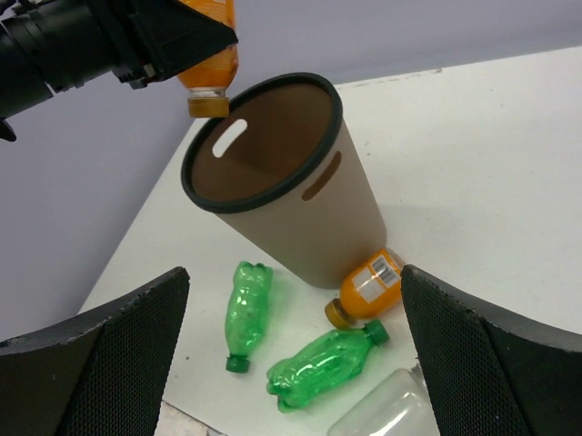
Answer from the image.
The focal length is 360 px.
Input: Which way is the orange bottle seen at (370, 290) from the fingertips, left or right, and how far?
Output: Right: 8.8 centimeters
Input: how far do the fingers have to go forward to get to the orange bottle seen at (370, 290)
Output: 13.2 centimeters
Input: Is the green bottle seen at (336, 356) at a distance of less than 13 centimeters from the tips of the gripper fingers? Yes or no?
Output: No
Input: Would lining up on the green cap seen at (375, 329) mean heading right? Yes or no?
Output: Yes
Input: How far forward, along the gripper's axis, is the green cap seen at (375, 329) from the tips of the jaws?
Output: 9.5 centimeters
